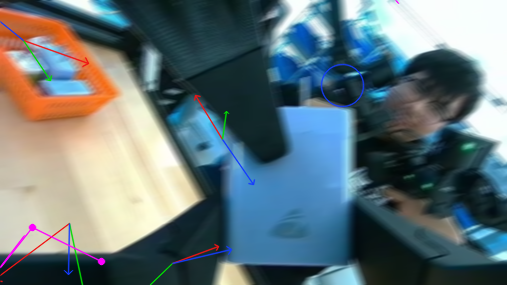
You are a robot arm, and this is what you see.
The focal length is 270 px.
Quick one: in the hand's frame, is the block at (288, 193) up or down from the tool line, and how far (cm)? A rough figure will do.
1 cm up.
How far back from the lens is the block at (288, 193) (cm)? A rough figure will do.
Approximately 9 cm.
